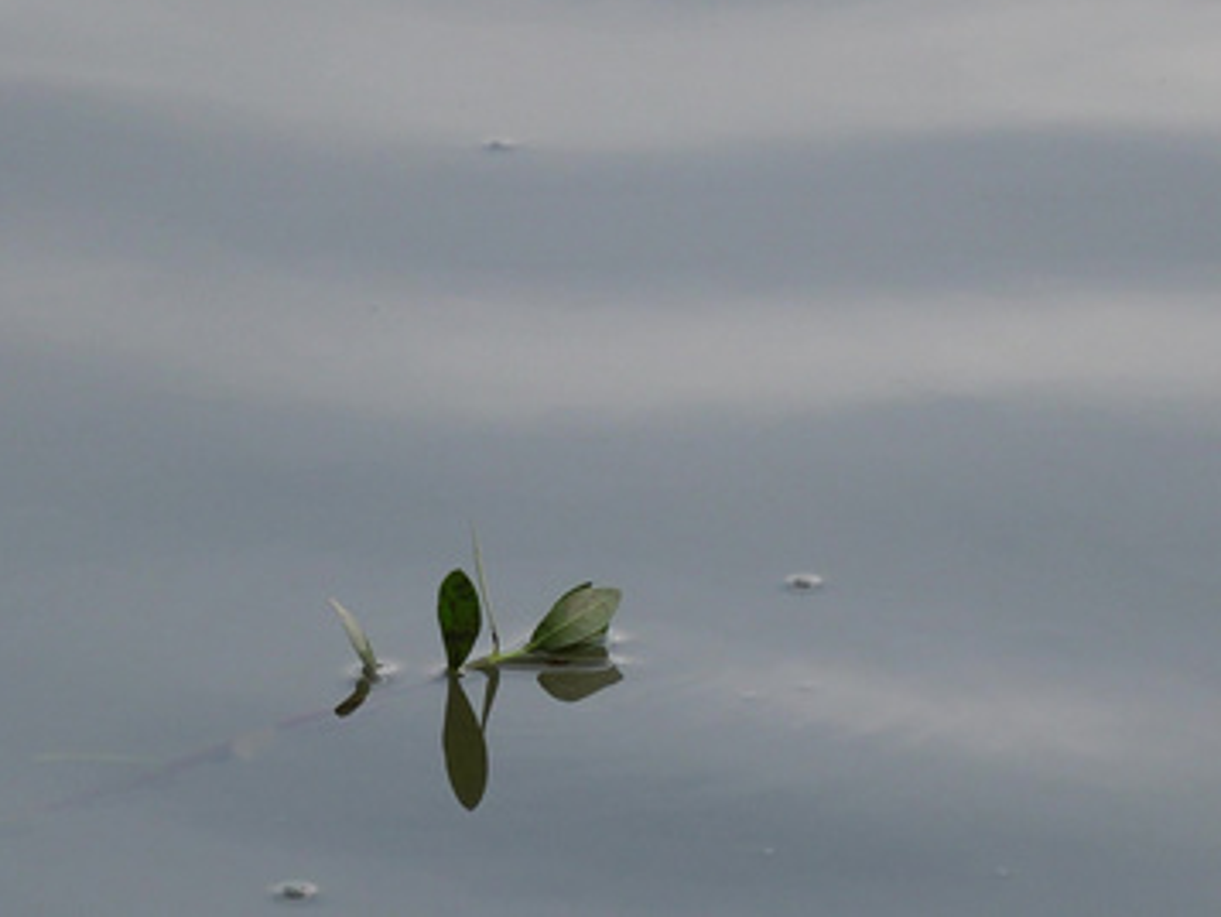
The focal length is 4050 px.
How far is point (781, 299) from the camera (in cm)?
188.0
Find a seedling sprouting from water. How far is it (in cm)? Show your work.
Pixel: (463, 631)
Endpoints: (340, 716), (620, 600)
Size in the image = sqrt((620 - 340)^2 + (716 - 600)^2) = 303 px
Physical size: about 12.0 cm
Distance from the camera = focal length * physical size / size in the image = 4050 * 12.0 / 303 = 160.4 cm
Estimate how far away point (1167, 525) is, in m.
1.699
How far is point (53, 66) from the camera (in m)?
2.096
